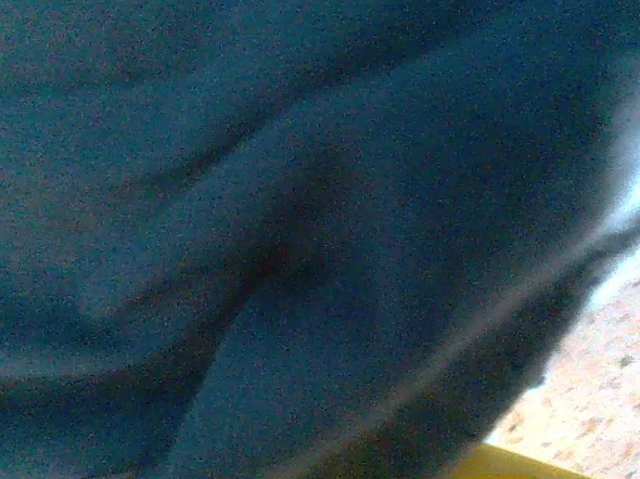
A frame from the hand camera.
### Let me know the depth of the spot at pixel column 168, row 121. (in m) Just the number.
0.080

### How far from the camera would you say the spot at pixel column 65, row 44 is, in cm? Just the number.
8.0

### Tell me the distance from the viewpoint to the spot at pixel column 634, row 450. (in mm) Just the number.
96

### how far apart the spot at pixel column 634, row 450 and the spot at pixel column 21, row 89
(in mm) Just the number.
132

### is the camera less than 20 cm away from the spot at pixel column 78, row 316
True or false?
true

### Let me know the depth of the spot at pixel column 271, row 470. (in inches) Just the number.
2.7

